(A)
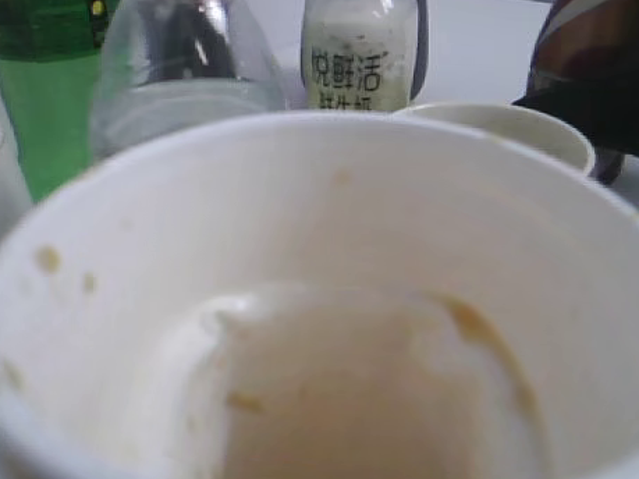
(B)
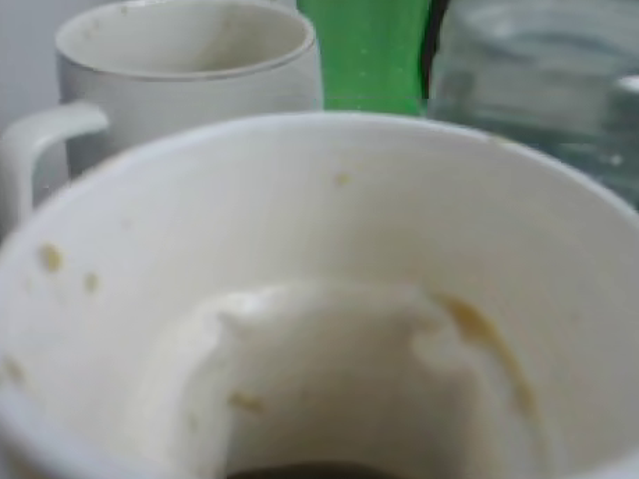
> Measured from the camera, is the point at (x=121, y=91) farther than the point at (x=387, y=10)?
no
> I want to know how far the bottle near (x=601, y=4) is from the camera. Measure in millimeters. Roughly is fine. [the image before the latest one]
323 mm
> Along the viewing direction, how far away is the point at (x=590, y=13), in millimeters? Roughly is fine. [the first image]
327 mm
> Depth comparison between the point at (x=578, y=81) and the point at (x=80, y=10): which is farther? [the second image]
the point at (x=80, y=10)
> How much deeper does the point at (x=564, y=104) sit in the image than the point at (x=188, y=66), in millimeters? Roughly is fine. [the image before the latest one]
157 mm
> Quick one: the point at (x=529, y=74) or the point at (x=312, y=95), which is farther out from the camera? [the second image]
the point at (x=312, y=95)
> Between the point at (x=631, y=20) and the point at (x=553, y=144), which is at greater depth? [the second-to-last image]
the point at (x=631, y=20)
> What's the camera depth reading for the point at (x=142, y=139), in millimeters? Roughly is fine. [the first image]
177 mm
